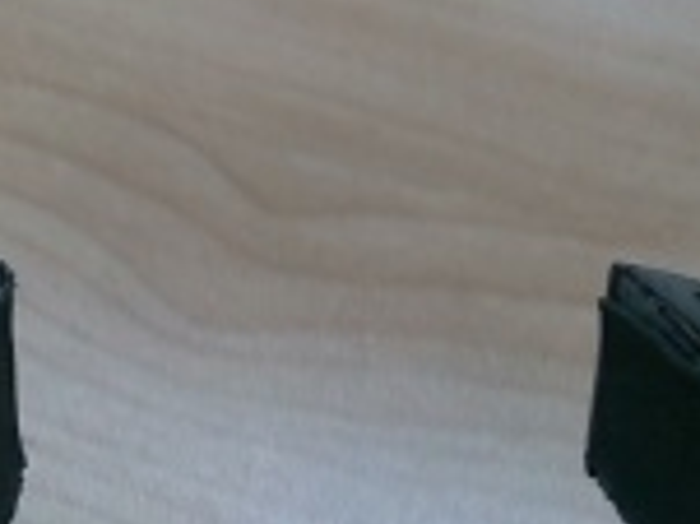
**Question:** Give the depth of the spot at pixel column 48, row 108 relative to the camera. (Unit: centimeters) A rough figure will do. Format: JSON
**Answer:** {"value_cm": 19}

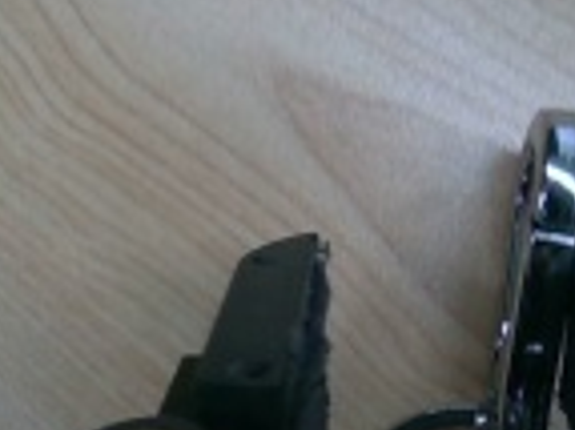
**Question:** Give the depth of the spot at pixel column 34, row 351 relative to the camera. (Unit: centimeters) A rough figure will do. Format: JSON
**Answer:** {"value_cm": 12}

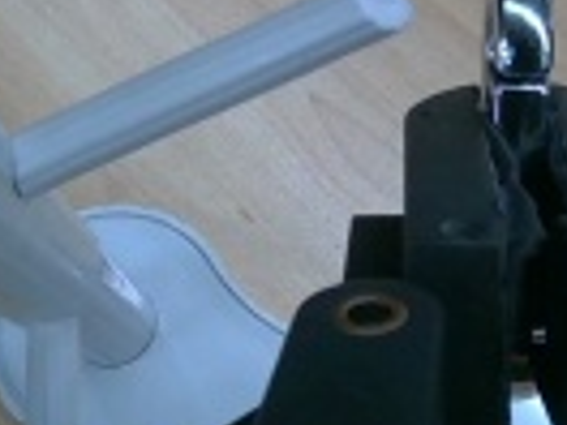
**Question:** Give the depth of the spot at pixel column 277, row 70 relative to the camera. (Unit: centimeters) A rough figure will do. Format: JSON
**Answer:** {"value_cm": 11}

